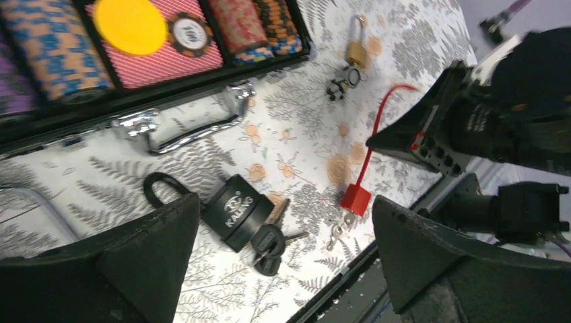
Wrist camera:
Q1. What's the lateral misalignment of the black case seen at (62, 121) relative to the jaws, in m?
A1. 0.139 m to the left

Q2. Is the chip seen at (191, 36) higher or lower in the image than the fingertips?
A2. higher

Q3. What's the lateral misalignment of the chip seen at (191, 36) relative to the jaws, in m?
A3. 0.081 m to the left

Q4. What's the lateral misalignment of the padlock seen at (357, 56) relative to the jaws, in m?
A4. 0.098 m to the right

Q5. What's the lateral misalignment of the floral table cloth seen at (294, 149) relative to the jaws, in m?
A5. 0.011 m to the right

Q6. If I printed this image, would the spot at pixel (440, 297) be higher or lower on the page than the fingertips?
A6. lower

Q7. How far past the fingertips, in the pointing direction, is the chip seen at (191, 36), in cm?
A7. 16.4 cm

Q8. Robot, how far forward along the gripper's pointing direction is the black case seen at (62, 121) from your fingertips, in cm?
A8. 5.5 cm

